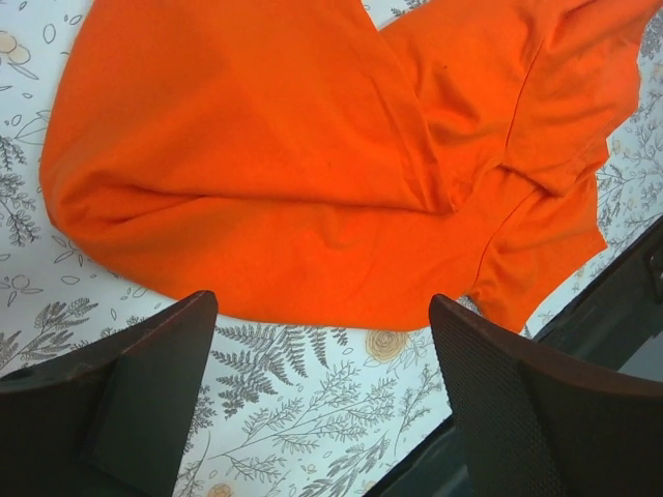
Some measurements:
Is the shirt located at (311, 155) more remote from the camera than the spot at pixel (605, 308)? No
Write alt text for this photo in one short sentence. A rumpled orange garment lies on a white surface printed with plants, between two dark gripper fingers.
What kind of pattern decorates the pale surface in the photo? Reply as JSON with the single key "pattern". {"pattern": "botanical"}
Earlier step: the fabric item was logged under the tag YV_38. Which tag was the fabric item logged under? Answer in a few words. Tag YV_38
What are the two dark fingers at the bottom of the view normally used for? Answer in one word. Gripping
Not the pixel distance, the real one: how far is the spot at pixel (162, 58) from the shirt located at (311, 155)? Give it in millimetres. I'd say 97 mm.
